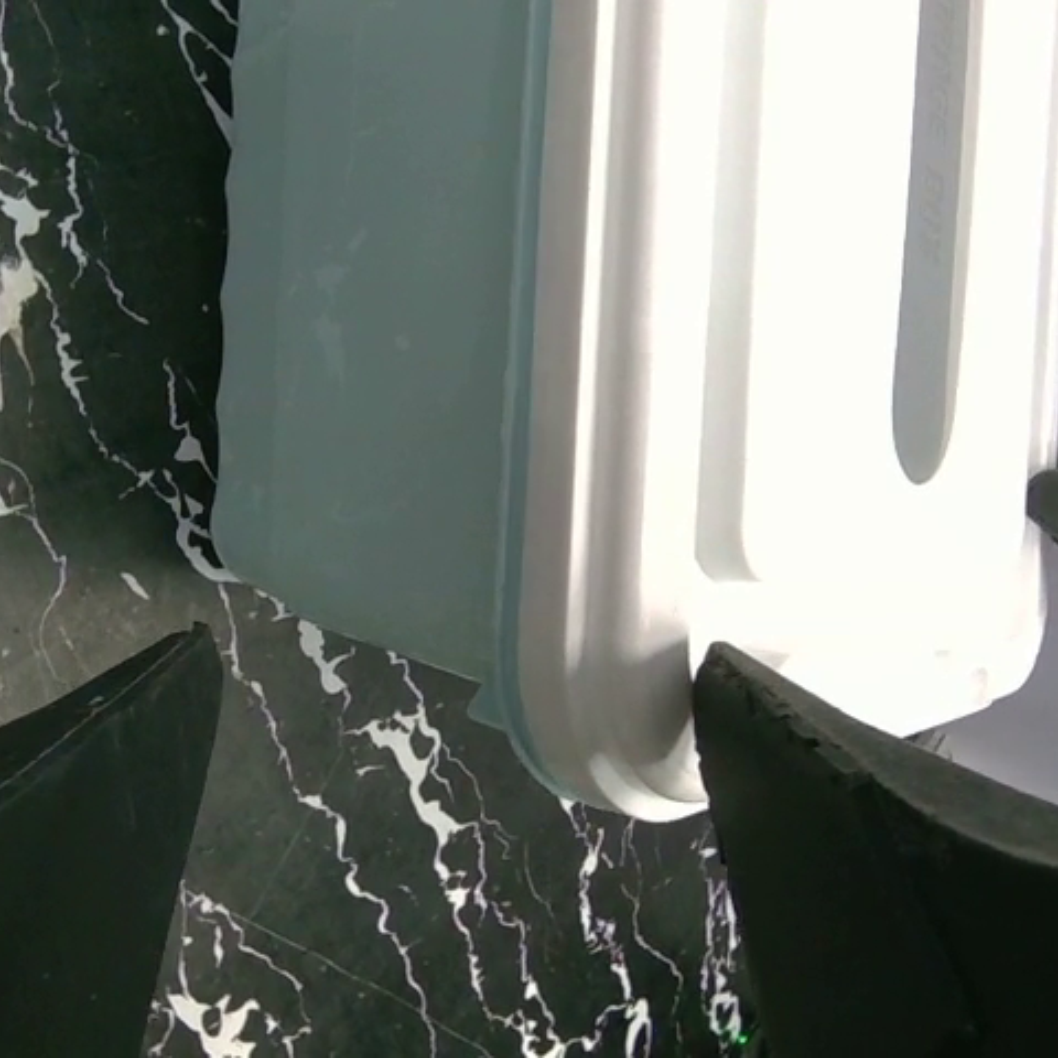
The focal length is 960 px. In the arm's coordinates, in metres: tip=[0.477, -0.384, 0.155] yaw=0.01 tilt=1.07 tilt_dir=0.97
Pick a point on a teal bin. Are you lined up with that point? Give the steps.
Teal bin: pixel (364, 331)
Spot straight below the gripper: (448, 651)
Offset right in the picture: about 0.022 m (as if seen from straight overhead; perspective puts the point's pixel left of the landing spot)
Offset up in the picture: about 0.056 m
Picture right, in the arm's axes = (cos(yaw), sin(yaw)) = (cos(0.01), sin(0.01)) = (1.000, 0.010)
Picture up, in the arm's axes = (-sin(yaw), cos(yaw)) = (-0.010, 1.000)
Move = offset right * picture right + offset up * picture up = 0.022 * (1.000, 0.010) + 0.056 * (-0.010, 1.000) = (0.021, 0.056) m
Goal = tip + move = (0.477, -0.384) + (0.021, 0.056) = (0.498, -0.328) m
Distance to move = sqrt(0.021^2 + 0.056^2) = 0.060 m
Lined up (within 0.02 m)? 0.060 >= 0.02, so no
